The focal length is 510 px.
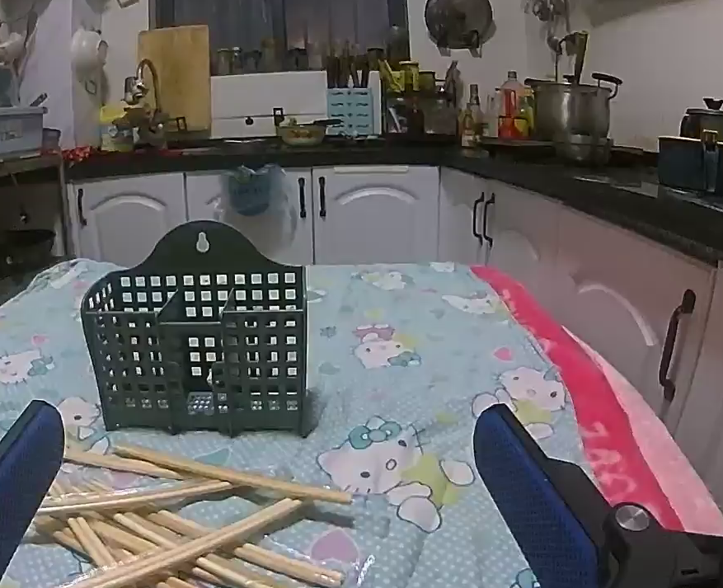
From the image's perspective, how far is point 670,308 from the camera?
518 millimetres

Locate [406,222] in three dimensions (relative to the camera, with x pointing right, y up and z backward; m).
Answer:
(0.146, 0.229, -1.622)

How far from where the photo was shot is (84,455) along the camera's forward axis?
0.34 m

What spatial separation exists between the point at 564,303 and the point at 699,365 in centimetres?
35.1

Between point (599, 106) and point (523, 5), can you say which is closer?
point (599, 106)

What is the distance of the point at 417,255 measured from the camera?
1659 mm

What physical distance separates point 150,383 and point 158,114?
1.74 m

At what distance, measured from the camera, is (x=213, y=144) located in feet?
6.30

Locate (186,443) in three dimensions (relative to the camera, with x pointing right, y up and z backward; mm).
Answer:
(-134, -120, -371)

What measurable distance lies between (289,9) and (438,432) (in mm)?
2139

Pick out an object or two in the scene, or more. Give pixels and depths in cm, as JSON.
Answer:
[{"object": "pink towel strip", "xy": [588, 404], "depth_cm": 43.1}]

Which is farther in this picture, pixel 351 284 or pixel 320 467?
pixel 351 284

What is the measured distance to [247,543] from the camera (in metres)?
0.27

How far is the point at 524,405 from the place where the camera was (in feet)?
1.43

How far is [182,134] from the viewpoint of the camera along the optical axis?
1.96 meters

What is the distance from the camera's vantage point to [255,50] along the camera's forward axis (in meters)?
1.99

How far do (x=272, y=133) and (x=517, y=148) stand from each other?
120.7cm
